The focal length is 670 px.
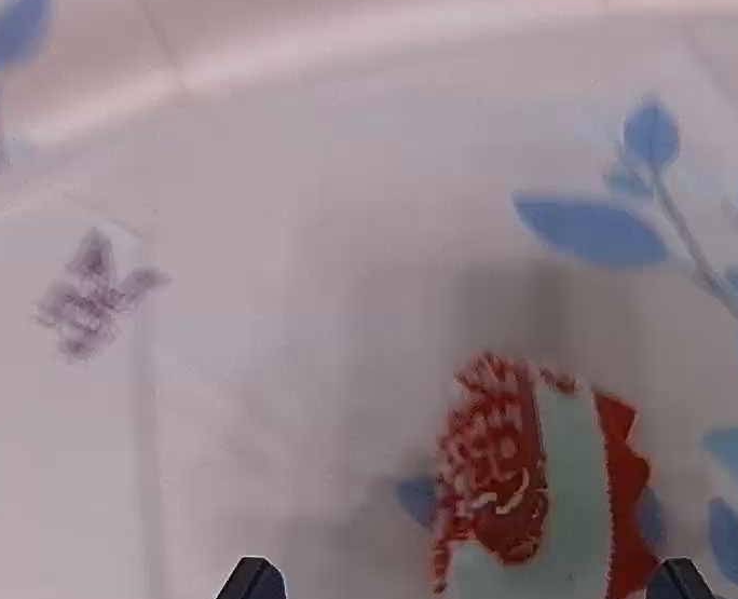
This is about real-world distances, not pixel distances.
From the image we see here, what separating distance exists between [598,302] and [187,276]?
0.488 ft

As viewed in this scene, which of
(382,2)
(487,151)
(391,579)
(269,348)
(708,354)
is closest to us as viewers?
(391,579)

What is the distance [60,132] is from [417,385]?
27.5 cm

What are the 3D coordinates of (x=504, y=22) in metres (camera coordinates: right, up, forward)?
(0.065, 0.146, 0.321)

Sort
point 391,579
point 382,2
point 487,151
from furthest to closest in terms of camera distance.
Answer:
point 382,2 > point 487,151 > point 391,579

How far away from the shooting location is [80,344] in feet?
0.78

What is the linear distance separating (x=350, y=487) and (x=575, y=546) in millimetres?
73

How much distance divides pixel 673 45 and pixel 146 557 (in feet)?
1.03

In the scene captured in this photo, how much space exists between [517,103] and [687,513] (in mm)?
185

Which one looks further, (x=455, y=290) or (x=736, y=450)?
(x=455, y=290)

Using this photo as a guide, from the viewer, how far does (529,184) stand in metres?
0.24

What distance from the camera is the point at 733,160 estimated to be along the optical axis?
9.20 inches

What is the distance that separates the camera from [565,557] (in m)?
0.14

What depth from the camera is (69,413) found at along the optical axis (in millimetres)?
221

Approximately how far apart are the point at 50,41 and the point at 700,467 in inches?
14.44

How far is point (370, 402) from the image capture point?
20.2cm

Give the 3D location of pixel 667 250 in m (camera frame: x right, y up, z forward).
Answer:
(0.103, 0.019, 0.215)

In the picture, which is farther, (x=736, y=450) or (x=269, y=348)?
(x=269, y=348)

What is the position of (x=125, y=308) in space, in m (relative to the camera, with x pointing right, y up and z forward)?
(-0.093, -0.001, 0.244)

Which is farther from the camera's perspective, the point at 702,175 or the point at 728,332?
the point at 702,175

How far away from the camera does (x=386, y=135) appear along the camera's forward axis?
0.904ft

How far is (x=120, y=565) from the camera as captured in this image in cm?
18.5

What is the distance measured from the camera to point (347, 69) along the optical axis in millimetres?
312
